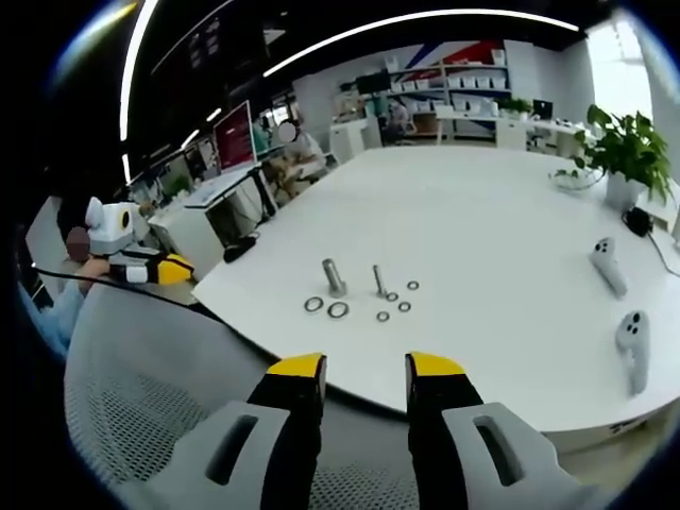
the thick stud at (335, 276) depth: 36.0 cm.
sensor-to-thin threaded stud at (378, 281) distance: 33.7 cm.
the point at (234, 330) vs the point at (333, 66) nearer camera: The point at (234, 330).
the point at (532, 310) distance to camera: 24.6 cm.
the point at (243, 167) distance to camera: 75.1 cm.
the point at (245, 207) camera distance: 227.6 cm.
